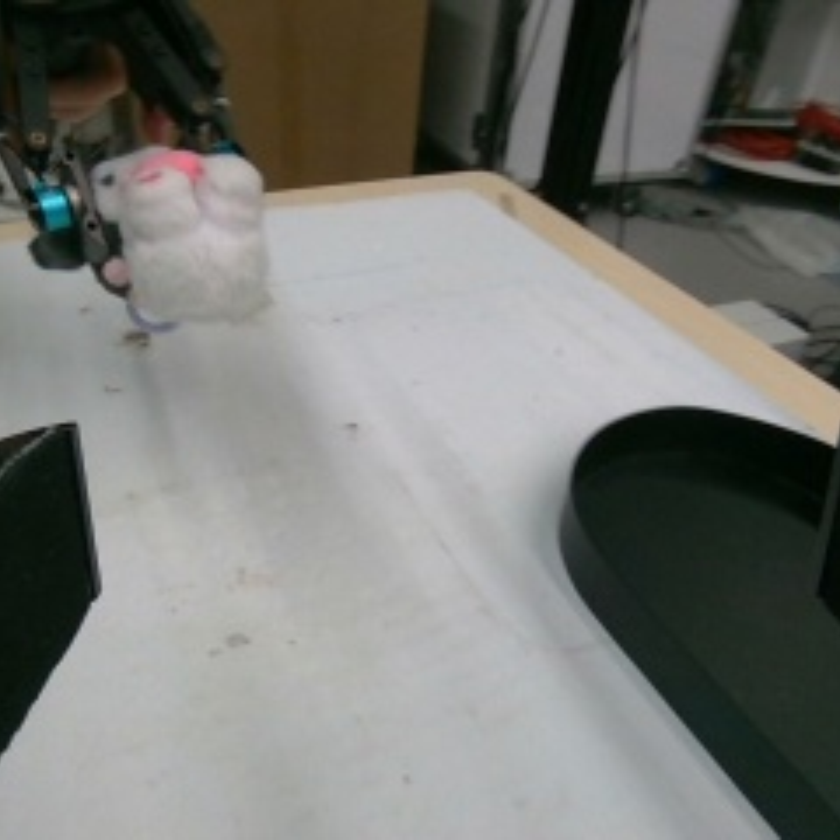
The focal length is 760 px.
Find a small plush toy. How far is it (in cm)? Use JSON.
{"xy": [176, 197], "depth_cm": 23.5}
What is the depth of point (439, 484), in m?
0.376
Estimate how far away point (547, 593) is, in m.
0.323
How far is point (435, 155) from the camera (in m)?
2.481
